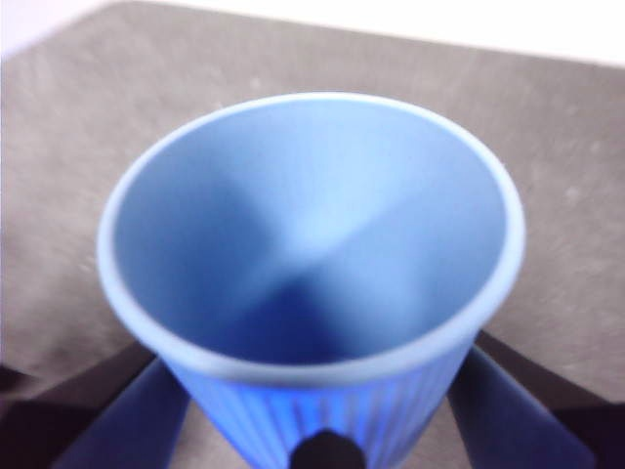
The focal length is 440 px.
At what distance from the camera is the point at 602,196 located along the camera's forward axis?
415 millimetres

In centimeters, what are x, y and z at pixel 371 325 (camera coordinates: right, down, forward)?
(1.6, 2.9, 13.9)

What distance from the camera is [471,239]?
9.1 centimetres

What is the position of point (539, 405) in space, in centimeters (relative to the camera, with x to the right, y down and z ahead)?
(4.0, 3.1, 8.0)

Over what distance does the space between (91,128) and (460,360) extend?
575 mm

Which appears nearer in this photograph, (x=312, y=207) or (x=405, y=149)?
(x=405, y=149)

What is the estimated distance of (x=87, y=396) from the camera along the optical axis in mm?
80

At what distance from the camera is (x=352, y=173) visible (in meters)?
0.119

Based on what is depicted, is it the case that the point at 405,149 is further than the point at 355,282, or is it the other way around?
the point at 355,282

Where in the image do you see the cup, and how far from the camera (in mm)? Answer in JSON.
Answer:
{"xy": [312, 294], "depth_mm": 141}

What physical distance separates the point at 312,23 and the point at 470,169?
0.692 m

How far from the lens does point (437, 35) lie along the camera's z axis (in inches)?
24.97

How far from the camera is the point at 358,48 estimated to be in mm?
638

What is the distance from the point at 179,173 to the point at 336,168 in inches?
1.62

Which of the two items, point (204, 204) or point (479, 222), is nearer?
point (479, 222)

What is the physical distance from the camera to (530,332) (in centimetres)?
33.0

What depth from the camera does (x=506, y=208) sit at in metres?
0.075

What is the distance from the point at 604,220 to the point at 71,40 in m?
0.789
